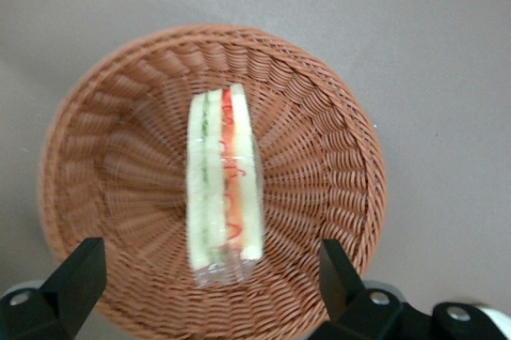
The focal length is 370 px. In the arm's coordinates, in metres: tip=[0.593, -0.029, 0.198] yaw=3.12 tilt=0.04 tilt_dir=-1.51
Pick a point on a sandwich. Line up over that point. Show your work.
Sandwich: at (224, 170)
Spot straight below the gripper: (224, 187)
Gap right in the picture ≈ 0.000 m
Gap up in the picture ≈ 0.009 m
Picture right, in the arm's axes = (cos(yaw), sin(yaw)) = (cos(3.12), sin(3.12)) = (-1.000, 0.022)
Picture up, in the arm's axes = (-sin(yaw), cos(yaw)) = (-0.022, -1.000)
Move = gap right · picture right + gap up · picture up = 0.000 · (-1.000, 0.022) + 0.009 · (-0.022, -1.000) = (0.000, -0.009) m
Target = tip + move = (0.593, -0.029) + (0.000, -0.009) = (0.593, -0.038) m
Length of the move = √(0.000² + (-0.009)²) = 0.009 m
Lined up already (within 0.02 m)? 0.009 < 0.02, so yes
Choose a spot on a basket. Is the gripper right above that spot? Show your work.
Basket: at (325, 114)
Spot straight below the gripper: (224, 187)
Gap right in the picture ≈ 0.084 m
Gap up in the picture ≈ 0.044 m
Picture right, in the arm's axes = (cos(yaw), sin(yaw)) = (cos(3.12), sin(3.12)) = (-1.000, 0.022)
Picture up, in the arm's axes = (-sin(yaw), cos(yaw)) = (-0.022, -1.000)
Move = gap right · picture right + gap up · picture up = 0.084 · (-1.000, 0.022) + 0.044 · (-0.022, -1.000) = (-0.085, -0.042) m
Target = tip + move = (0.593, -0.029) + (-0.085, -0.042) = (0.508, -0.071) m
Length of the move = √((-0.085)² + (-0.042)²) = 0.095 m
Lined up (within 0.02 m)? 0.095 ≥ 0.02, so no
